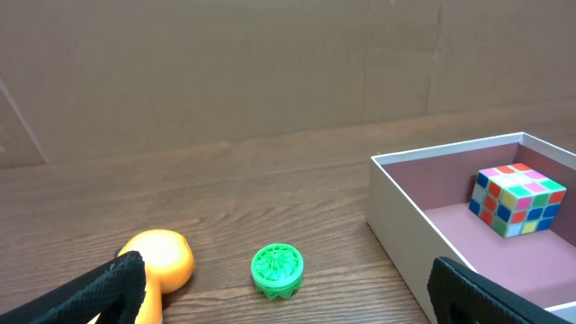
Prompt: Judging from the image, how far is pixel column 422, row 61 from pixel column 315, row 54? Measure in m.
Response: Between pixel column 422, row 61 and pixel column 315, row 54, the distance is 0.222 metres.

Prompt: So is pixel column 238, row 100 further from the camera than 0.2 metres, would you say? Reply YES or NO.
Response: YES

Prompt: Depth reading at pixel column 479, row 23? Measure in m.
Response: The picture puts pixel column 479, row 23 at a depth of 0.560 metres.

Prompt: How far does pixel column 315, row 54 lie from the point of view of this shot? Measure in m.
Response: Relative to the camera, pixel column 315, row 54 sits at a depth of 0.541 metres.

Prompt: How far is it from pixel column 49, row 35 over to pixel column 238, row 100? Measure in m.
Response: The straight-line distance between pixel column 49, row 35 and pixel column 238, row 100 is 0.316 metres.

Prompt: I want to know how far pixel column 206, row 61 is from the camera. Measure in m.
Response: Seen from the camera, pixel column 206, row 61 lies at a depth of 0.519 metres.

